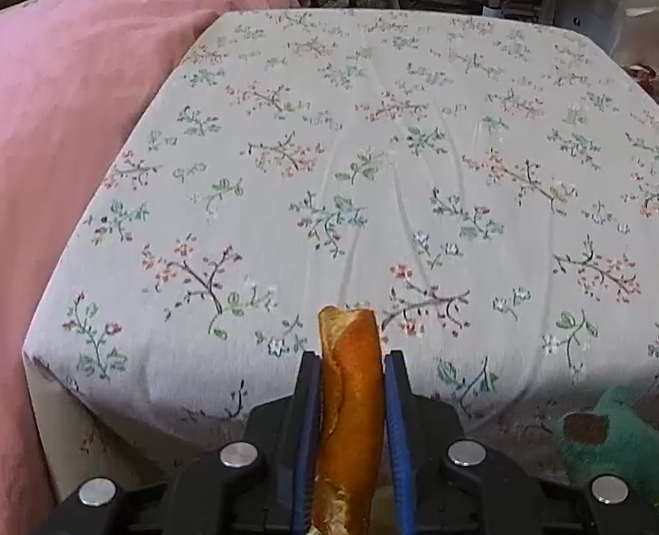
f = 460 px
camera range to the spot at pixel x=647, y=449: 101mm.
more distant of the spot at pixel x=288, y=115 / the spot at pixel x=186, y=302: The spot at pixel x=288, y=115.
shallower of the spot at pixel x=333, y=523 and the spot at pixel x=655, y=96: The spot at pixel x=333, y=523.
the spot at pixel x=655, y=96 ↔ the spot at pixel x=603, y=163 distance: 841mm.
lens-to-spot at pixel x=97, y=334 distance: 199mm.
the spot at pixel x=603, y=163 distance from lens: 298mm.
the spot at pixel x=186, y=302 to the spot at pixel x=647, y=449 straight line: 196mm.
